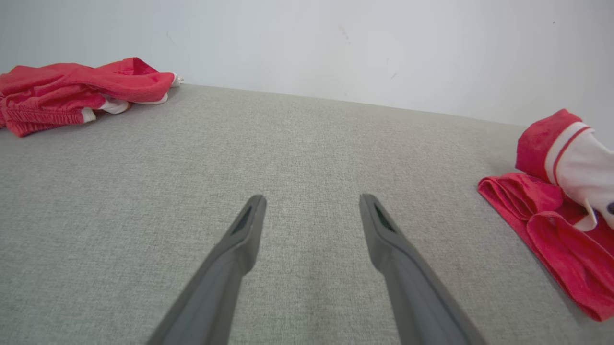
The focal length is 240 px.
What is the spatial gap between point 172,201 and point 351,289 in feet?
0.481

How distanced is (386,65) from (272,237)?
62.4cm

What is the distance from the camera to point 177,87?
0.369 meters

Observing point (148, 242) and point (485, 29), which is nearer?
point (148, 242)

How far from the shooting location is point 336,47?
61.0 cm

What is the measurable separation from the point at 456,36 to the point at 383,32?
19.7 centimetres

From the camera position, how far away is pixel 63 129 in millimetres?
251

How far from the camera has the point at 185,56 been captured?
0.616 meters

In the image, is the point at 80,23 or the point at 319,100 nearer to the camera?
the point at 319,100

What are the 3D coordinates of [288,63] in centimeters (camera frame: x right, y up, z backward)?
(-4.5, 27.4, -63.3)

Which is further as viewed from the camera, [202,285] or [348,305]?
[348,305]

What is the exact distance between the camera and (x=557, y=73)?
65.9 cm

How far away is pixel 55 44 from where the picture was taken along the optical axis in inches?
23.11

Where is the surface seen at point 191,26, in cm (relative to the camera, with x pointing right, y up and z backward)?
(-28.1, 34.5, -57.3)

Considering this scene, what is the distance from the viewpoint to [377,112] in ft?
1.231

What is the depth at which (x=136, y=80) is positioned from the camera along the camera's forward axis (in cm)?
28.6

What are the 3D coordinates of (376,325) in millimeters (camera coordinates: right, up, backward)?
(42, -94, -137)

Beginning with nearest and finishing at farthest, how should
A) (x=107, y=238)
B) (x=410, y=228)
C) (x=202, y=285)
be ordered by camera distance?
1. (x=202, y=285)
2. (x=107, y=238)
3. (x=410, y=228)

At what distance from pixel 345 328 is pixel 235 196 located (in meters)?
0.121

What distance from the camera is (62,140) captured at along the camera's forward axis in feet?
0.766

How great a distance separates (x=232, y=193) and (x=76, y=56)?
76.2 centimetres

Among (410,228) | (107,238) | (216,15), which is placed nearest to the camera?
(107,238)
